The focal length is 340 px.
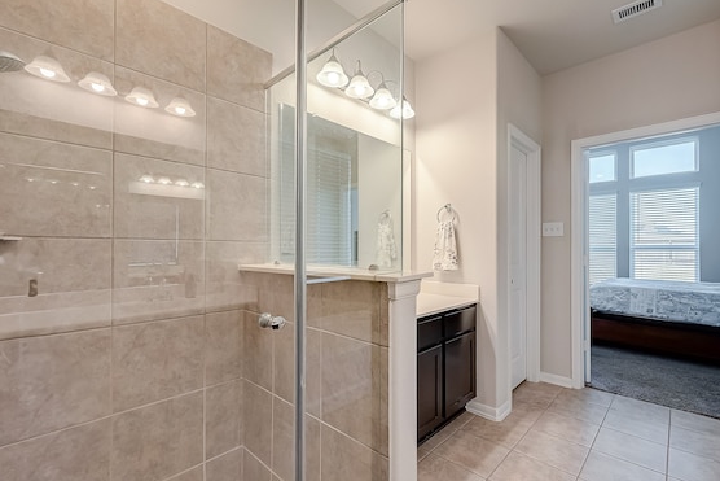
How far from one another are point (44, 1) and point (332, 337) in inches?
58.3

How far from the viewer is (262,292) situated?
1513 mm

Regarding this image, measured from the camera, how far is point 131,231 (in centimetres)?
132

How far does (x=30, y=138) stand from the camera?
3.66ft

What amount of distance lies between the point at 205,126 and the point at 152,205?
41cm

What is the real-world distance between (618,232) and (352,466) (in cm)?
616

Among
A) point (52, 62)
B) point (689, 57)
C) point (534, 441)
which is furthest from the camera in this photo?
point (689, 57)

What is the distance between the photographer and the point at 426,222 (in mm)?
2780

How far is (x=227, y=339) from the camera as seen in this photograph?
1563mm

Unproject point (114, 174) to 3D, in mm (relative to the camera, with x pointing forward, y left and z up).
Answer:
(1276, 903, 244)

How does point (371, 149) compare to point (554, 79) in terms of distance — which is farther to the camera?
point (554, 79)

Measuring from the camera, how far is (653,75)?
2.57 metres

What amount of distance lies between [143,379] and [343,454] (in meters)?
0.84

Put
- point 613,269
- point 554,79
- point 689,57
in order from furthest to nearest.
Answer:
point 613,269
point 554,79
point 689,57

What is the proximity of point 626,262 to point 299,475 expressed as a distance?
617 centimetres

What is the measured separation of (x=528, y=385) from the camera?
2.90 metres

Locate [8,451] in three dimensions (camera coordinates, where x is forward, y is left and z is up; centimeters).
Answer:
(111, 111, -67)

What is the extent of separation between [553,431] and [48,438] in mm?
2583

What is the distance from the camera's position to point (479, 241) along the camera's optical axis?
2.45 metres

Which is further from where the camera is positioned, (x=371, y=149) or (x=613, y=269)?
(x=613, y=269)

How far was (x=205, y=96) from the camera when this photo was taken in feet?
4.91

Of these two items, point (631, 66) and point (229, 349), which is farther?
point (631, 66)

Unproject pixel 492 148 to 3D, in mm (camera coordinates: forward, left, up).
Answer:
(2384, -961, 662)
